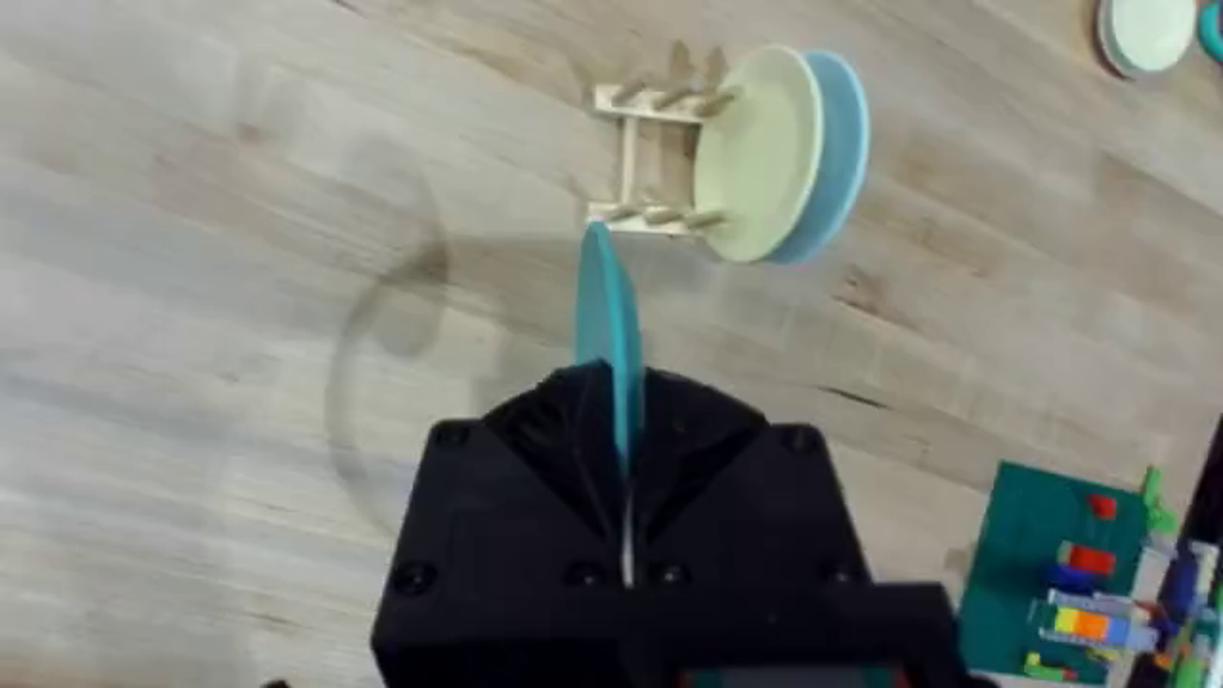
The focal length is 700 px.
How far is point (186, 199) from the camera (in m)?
0.364
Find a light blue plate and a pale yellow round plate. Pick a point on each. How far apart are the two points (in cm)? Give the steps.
Light blue plate: at (847, 113), depth ≈ 34.1 cm
Pale yellow round plate: at (761, 140), depth ≈ 37.2 cm
Difference in the image plane ≈ 3.6 cm
Depth difference = 37.2 - 34.1 = 3.1 cm
Distance = √(difference in the image plane² + depth difference²) = √(3.6² + 3.1²) = 4.8 cm
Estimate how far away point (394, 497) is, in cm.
40.6
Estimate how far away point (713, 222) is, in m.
0.405
